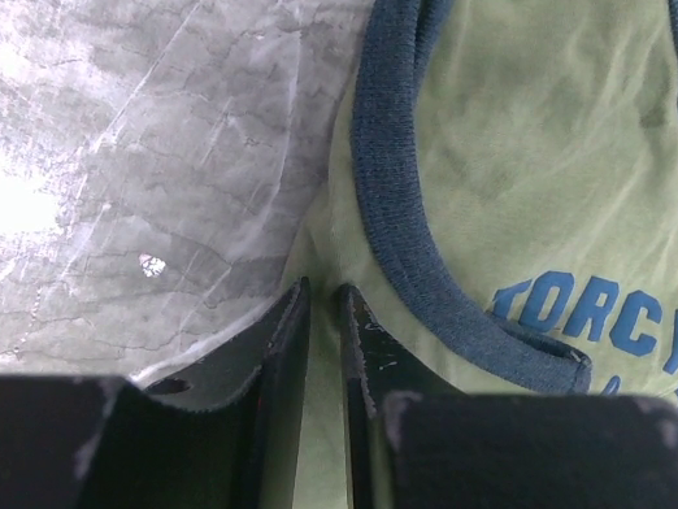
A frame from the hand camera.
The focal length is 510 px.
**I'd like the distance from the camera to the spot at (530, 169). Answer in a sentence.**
In this image, the depth of the spot at (530, 169) is roughly 16.6 cm.

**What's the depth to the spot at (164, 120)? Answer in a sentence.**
The camera is separated from the spot at (164, 120) by 12.6 cm.

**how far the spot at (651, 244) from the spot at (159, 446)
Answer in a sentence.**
The segment joining the spot at (651, 244) and the spot at (159, 446) has a length of 21.1 cm.

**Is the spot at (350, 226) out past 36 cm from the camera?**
Nope.

